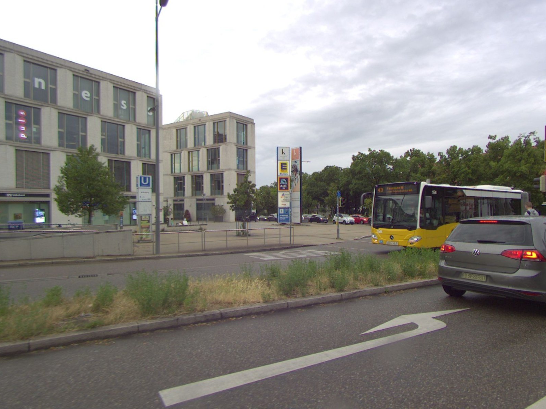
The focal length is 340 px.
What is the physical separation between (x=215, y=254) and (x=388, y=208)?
8.57 metres

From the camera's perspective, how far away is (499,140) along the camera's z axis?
61.0 m

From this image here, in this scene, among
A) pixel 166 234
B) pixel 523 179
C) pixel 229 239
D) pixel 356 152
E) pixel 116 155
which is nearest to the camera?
pixel 229 239

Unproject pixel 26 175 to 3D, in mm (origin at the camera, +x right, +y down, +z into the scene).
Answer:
(-22710, -2567, 30491)

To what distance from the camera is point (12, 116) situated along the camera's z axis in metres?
29.6

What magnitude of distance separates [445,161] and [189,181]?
5130 centimetres

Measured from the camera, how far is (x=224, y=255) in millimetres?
13285

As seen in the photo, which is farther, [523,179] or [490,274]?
[523,179]

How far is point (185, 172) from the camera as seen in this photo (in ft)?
185

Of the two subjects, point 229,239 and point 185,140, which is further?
point 185,140

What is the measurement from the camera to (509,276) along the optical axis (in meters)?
4.81

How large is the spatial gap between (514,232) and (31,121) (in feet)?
123

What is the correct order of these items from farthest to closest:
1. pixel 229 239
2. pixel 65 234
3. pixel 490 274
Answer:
pixel 229 239 → pixel 65 234 → pixel 490 274

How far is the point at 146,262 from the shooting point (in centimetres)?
1124

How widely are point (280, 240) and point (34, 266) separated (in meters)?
11.7

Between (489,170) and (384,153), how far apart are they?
19.9 meters

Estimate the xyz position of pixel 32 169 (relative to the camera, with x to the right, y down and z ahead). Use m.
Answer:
(-22.42, -3.15, 30.88)

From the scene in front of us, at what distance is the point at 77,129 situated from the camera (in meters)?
34.2

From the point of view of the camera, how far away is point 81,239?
41.2 feet

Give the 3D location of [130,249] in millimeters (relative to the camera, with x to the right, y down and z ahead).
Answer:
(-5773, 1753, 13433)

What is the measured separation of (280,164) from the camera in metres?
42.9

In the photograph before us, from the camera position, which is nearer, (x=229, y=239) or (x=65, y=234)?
(x=65, y=234)

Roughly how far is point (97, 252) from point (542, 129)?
17824 millimetres
